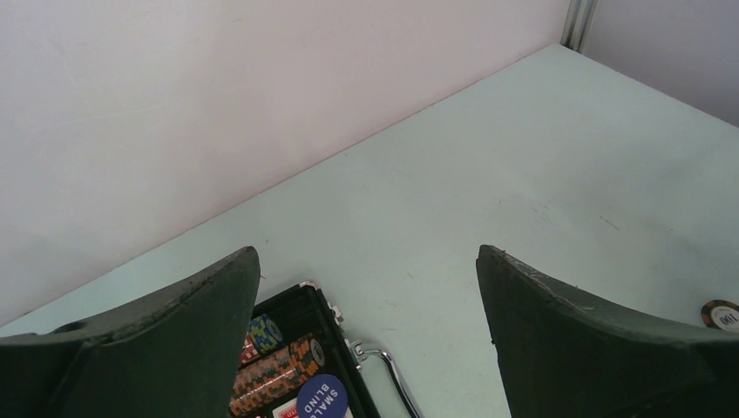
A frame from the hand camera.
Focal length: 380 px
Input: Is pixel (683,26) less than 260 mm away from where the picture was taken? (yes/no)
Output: No.
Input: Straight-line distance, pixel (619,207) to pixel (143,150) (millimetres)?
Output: 566
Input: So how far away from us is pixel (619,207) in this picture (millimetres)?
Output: 445
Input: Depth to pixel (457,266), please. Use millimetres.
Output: 430
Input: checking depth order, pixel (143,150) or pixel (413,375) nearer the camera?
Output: pixel (413,375)
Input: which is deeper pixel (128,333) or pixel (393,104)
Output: pixel (393,104)
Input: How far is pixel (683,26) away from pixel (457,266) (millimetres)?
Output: 483
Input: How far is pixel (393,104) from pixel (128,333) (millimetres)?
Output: 549
